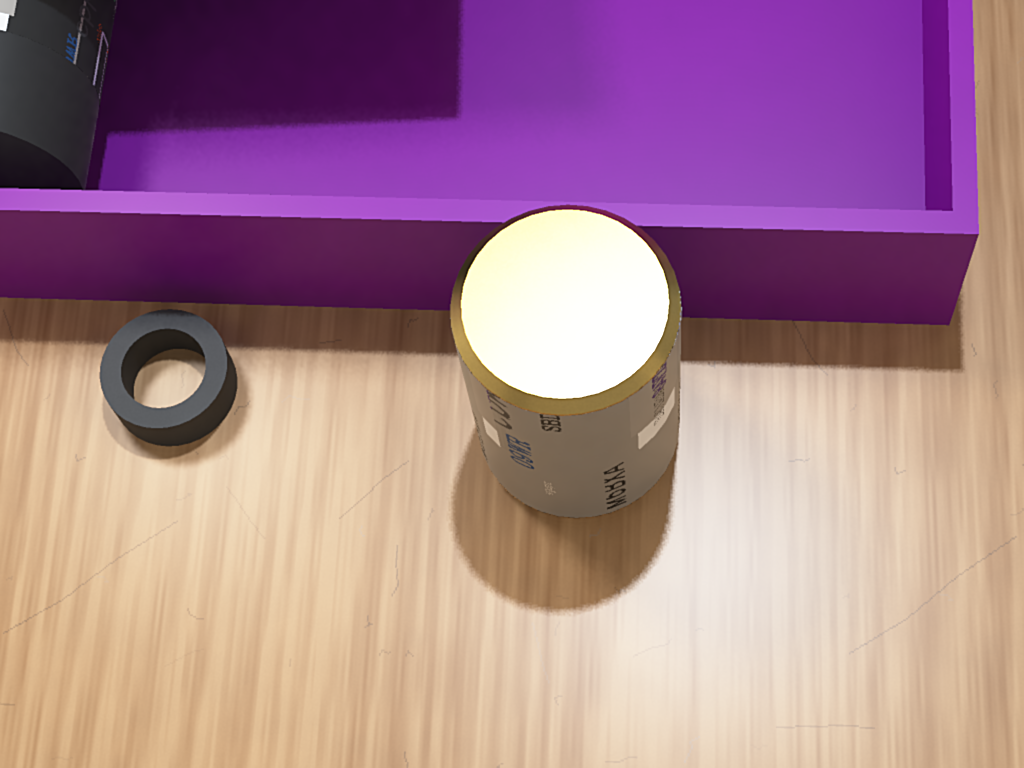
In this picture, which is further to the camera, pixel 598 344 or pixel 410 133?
pixel 410 133

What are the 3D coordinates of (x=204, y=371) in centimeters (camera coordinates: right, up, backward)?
(-11.7, 0.5, -73.9)

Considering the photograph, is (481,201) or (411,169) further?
(411,169)

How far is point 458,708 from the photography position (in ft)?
2.236

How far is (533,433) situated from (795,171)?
0.187 metres

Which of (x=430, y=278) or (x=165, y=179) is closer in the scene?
(x=430, y=278)

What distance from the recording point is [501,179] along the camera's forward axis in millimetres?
757

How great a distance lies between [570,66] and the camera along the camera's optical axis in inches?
30.50

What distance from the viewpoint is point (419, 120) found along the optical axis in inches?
30.33

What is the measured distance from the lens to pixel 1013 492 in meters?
0.697

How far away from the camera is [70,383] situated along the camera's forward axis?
0.741m

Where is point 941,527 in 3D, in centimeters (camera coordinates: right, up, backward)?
(15.4, -5.1, -69.4)

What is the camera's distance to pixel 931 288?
0.695 m

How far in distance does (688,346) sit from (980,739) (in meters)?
0.177

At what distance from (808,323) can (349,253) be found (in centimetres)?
17.4

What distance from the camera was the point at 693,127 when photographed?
760 mm

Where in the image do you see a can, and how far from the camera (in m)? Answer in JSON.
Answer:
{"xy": [571, 358], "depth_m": 0.610}

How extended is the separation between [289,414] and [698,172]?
183mm
